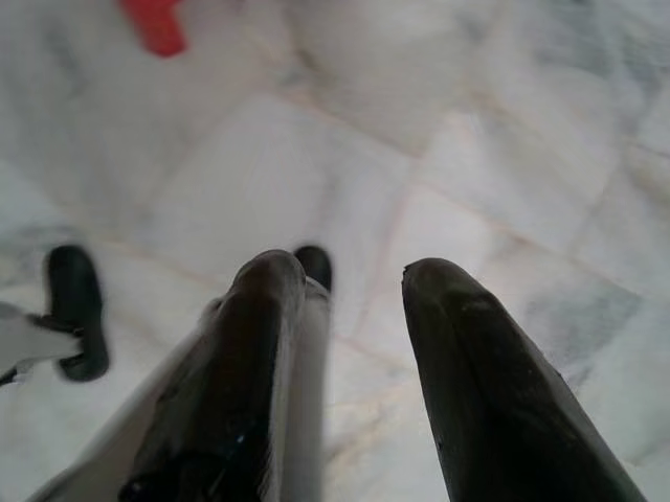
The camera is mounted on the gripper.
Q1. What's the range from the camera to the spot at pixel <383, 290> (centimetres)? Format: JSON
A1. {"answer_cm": 62.6}

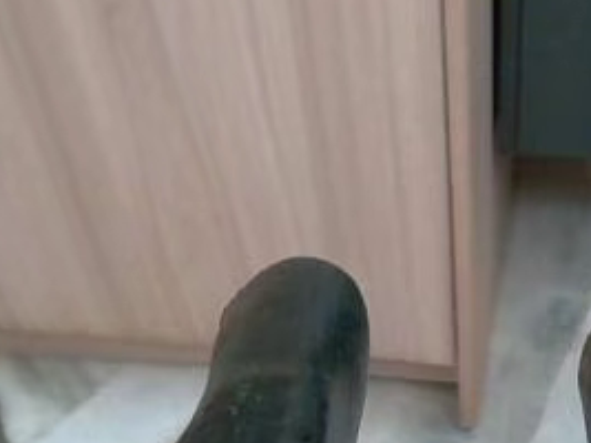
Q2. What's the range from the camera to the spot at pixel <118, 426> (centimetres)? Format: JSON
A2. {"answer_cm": 93.3}

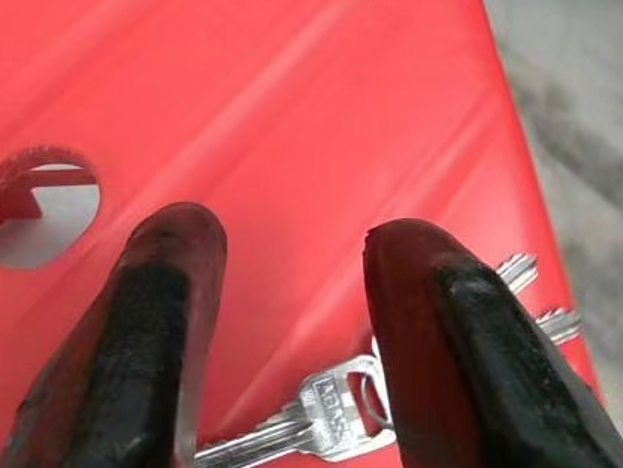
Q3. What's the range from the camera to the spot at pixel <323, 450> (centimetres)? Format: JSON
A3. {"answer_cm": 12.0}

